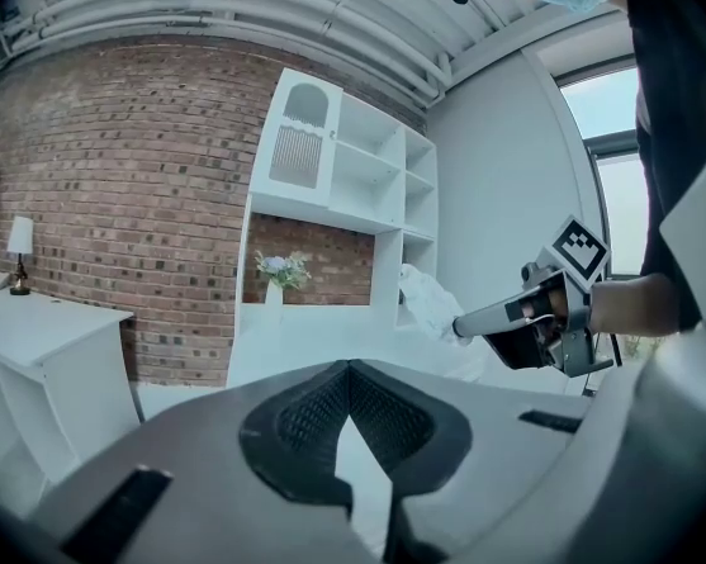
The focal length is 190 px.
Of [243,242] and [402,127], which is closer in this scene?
[243,242]

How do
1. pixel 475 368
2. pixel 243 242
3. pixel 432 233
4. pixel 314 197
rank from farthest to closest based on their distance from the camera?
pixel 432 233 → pixel 475 368 → pixel 314 197 → pixel 243 242

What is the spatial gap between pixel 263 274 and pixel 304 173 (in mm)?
532

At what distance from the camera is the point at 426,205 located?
1118 millimetres

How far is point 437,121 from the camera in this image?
1375 millimetres

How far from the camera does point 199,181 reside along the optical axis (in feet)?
2.303

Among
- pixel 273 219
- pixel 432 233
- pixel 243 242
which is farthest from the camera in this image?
pixel 432 233

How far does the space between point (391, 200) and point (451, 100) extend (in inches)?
55.13

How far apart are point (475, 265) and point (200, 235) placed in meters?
1.637

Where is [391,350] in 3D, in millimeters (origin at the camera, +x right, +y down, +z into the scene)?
(141, 255, 693)

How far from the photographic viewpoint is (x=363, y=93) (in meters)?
1.107

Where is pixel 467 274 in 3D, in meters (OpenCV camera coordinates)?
(0.806, -0.045, 1.255)

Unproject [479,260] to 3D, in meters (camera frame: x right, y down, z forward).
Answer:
(0.863, -0.135, 1.177)

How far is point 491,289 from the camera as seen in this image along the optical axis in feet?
3.639

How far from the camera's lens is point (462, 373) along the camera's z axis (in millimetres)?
686

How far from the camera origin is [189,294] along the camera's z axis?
2.424ft

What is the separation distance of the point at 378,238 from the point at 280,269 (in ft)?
1.976

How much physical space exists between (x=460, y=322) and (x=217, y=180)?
1102 mm

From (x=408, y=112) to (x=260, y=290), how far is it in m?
1.940

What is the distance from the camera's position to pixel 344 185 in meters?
1.017

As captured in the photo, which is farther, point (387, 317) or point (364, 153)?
point (387, 317)

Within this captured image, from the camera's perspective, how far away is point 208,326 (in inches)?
31.28
